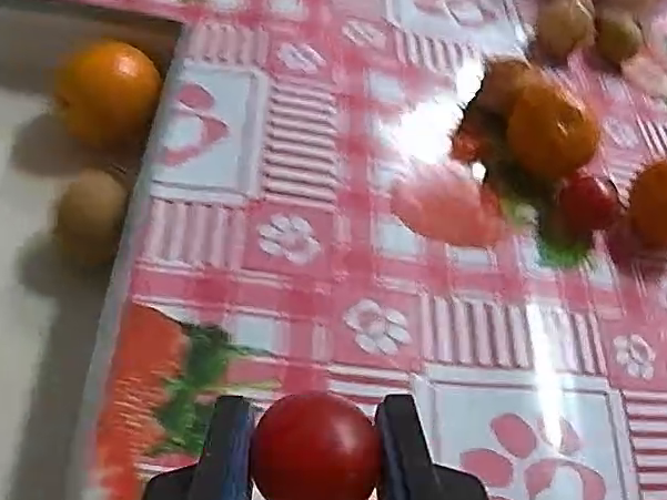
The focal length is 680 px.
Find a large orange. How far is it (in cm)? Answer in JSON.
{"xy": [552, 133], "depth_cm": 24.4}
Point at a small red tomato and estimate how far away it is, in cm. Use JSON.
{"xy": [317, 452], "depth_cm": 10.2}
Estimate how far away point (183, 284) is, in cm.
20.2
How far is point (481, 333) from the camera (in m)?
0.214
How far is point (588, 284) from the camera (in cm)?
23.5
